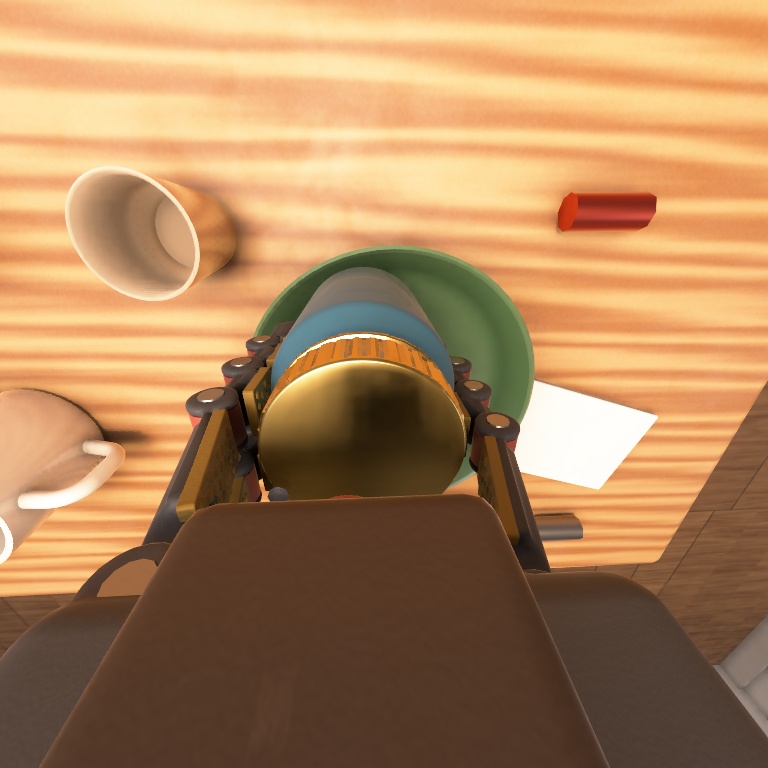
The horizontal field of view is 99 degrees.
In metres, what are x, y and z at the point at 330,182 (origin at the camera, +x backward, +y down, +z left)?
(-0.197, -0.122, 0.032)

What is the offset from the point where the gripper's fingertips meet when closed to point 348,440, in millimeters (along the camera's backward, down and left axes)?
(81, 21, -1)

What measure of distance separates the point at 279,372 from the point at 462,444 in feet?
0.207

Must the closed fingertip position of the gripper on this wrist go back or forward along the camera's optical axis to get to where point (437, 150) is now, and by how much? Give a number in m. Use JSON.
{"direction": "forward", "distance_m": 0.024}

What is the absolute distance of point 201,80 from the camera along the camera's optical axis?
173 mm

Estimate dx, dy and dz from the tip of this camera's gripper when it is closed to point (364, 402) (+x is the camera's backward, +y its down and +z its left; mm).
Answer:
(86, 10, -6)

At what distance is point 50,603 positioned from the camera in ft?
5.111

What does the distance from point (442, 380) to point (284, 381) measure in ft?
0.138

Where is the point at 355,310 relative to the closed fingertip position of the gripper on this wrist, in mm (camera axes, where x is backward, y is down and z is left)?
(66, -18, -1)

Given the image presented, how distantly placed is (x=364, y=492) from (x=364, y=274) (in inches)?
4.01

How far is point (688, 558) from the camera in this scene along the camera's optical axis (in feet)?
5.400

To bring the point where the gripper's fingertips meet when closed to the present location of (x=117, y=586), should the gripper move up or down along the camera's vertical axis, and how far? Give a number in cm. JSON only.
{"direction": "down", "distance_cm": 3.6}

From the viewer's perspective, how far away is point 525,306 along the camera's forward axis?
0.783 feet

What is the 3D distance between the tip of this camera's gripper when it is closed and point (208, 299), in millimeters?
135

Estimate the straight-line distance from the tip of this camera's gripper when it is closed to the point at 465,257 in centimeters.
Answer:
11.6

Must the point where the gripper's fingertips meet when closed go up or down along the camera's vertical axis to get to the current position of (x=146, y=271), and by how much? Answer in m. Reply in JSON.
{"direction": "up", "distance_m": 0.056}

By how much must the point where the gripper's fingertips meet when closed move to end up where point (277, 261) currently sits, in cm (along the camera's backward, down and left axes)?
(-4.8, -7.6, 6.0)

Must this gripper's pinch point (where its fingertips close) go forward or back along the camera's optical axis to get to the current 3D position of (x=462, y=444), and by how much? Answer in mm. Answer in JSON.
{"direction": "back", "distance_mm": 79}

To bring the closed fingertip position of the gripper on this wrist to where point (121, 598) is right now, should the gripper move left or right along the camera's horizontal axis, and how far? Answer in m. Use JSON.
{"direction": "left", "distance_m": 0.027}

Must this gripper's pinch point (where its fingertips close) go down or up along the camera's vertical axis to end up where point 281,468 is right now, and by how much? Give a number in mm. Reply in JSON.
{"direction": "down", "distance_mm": 29}
